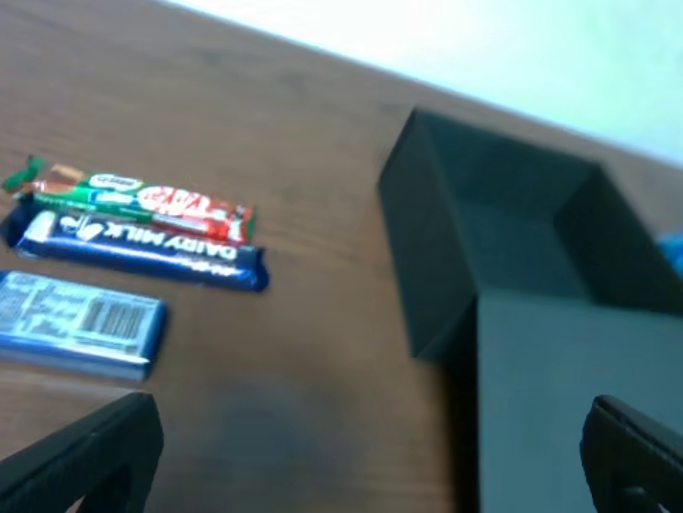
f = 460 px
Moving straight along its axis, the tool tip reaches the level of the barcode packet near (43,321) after 10 cm.
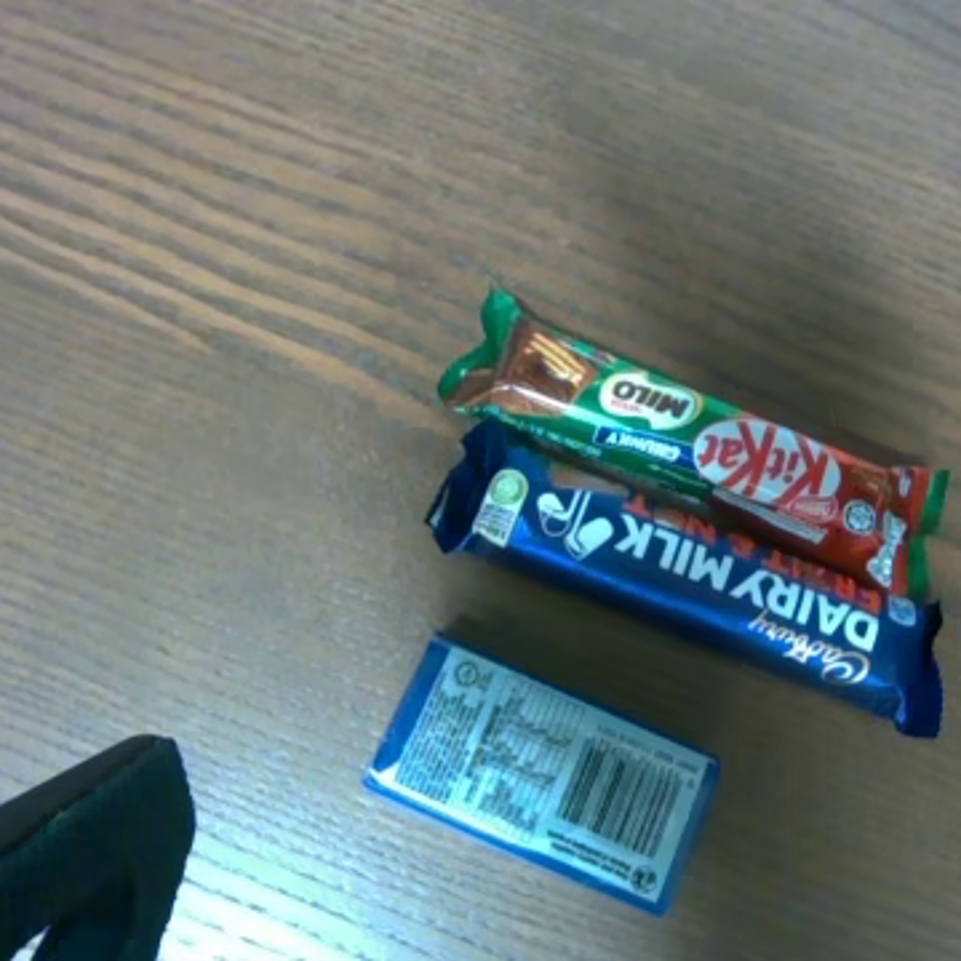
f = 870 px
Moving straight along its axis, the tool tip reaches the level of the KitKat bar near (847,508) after 13 cm.
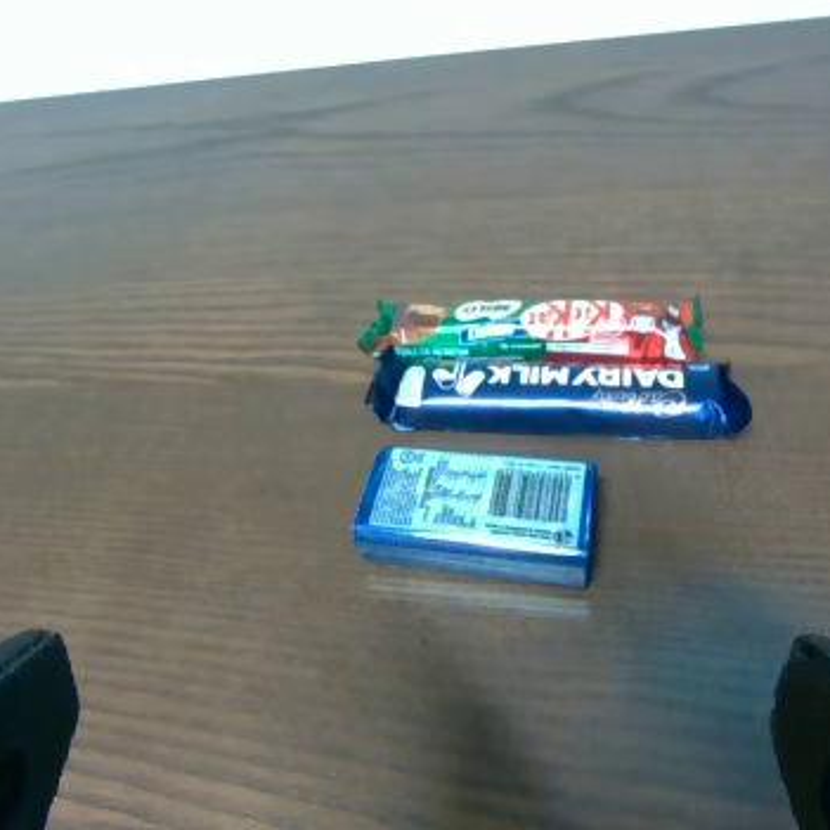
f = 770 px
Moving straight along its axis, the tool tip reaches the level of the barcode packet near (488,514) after 14 cm.
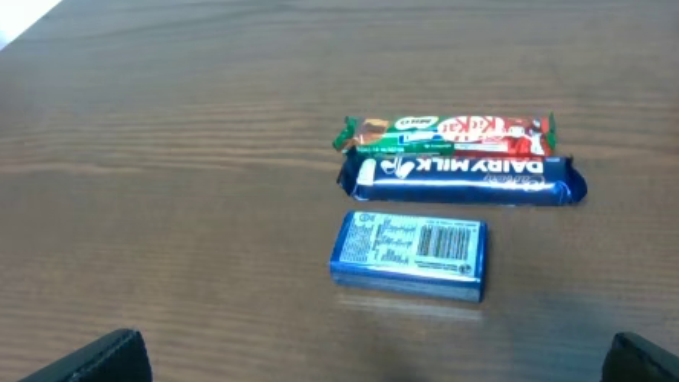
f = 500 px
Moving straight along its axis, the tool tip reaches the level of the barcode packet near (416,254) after 14 cm.
